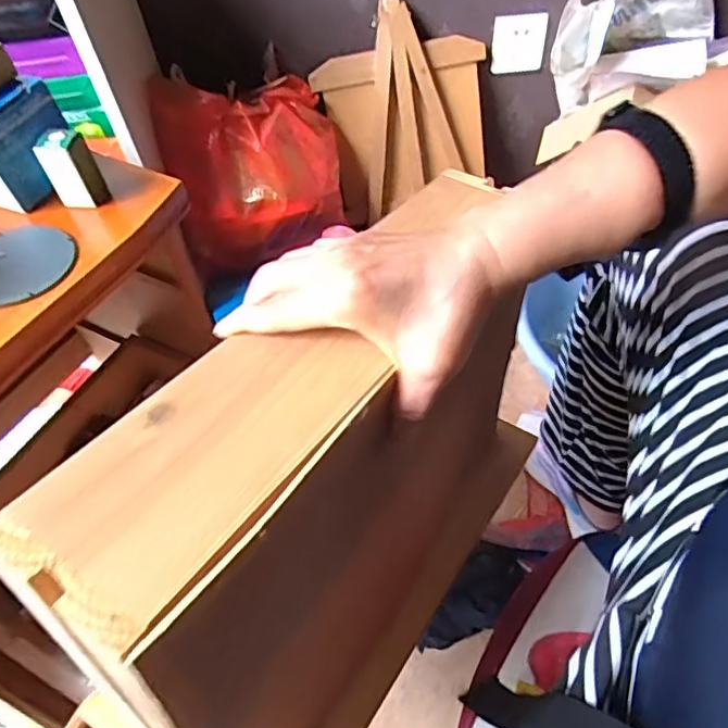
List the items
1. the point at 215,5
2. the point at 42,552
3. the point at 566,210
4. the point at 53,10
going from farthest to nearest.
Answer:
the point at 215,5
the point at 53,10
the point at 566,210
the point at 42,552

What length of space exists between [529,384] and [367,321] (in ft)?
2.313

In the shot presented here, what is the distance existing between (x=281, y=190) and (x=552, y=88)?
1.742 ft

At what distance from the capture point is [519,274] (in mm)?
311

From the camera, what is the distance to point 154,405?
0.294m

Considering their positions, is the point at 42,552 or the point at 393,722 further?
the point at 393,722

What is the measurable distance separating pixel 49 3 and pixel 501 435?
64.8 cm

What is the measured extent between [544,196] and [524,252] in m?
0.031

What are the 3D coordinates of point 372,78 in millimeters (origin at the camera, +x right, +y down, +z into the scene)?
(15, -456, 964)

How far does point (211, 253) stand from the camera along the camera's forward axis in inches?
37.31

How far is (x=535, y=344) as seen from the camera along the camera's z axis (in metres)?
0.828

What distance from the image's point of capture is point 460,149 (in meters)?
1.087

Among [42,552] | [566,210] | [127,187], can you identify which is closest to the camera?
[42,552]

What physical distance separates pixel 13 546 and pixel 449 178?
14.44 inches

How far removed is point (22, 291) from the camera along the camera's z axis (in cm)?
46.8

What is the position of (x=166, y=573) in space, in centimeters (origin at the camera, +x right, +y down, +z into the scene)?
(-7.4, 7.9, 23.6)

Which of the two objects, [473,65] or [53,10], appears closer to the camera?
[53,10]

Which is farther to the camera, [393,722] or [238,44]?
[238,44]

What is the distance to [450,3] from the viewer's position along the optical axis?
0.938 m

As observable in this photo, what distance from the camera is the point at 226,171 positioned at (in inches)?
35.47

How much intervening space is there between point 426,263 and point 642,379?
252 millimetres

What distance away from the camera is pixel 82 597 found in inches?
8.93

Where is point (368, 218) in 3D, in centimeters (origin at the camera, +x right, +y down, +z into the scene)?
(1.1, -25.6, 106.4)
